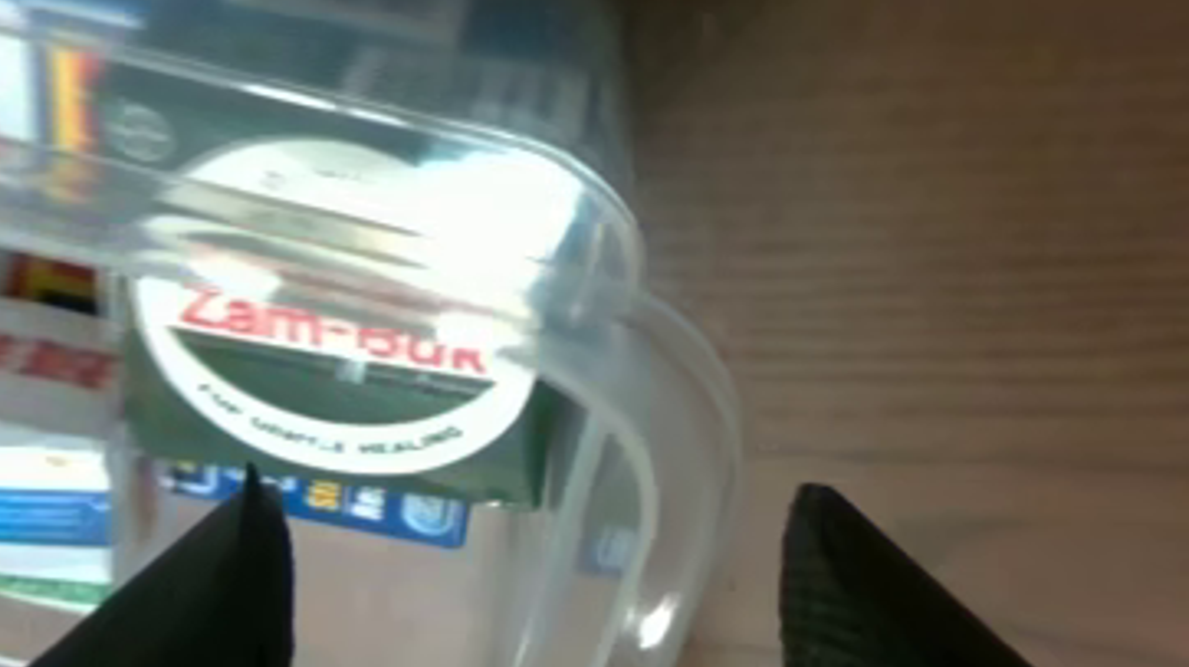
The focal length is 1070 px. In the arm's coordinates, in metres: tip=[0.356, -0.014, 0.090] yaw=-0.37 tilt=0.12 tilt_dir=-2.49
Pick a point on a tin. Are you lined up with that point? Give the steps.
Tin: pixel (316, 366)
Spot straight below the gripper: (576, 87)
Offset right in the image ≈ -0.034 m
Offset up in the image ≈ -0.021 m
Image right, in the arm's axes = (cos(yaw), sin(yaw)) = (cos(-0.37), sin(-0.37)) = (0.932, -0.362)
Image up, in the arm's axes = (-sin(yaw), cos(yaw)) = (0.362, 0.932)
Move = offset right × image right + offset up × image up = -0.034 × (0.932, -0.362) + (-0.021) × (0.362, 0.932) = (-0.039, -0.007) m
New position = tip + move = (0.356, -0.014) + (-0.039, -0.007) = (0.317, -0.021) m
Length of the move = √((-0.039)² + (-0.007)²) = 0.040 m
Lined up (within 0.02 m)? 0.040 ≥ 0.02, so no
